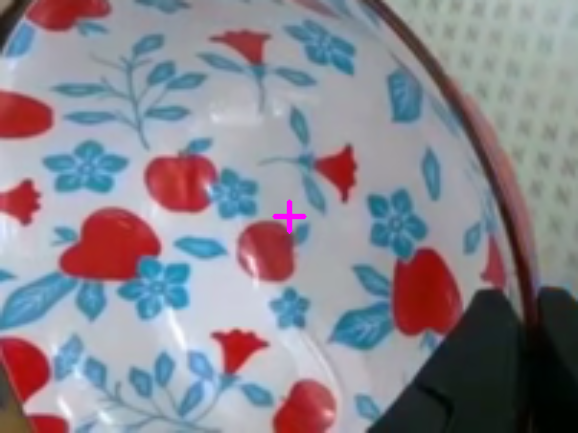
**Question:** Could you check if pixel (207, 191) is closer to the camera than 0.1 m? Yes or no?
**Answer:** No

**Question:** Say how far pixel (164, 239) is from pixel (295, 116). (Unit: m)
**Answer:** 0.043 m

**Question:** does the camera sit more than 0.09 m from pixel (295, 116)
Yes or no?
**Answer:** Yes

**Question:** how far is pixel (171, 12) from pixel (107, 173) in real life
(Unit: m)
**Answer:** 0.040 m

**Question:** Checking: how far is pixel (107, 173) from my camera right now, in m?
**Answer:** 0.174 m

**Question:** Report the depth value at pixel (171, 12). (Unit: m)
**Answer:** 0.154 m

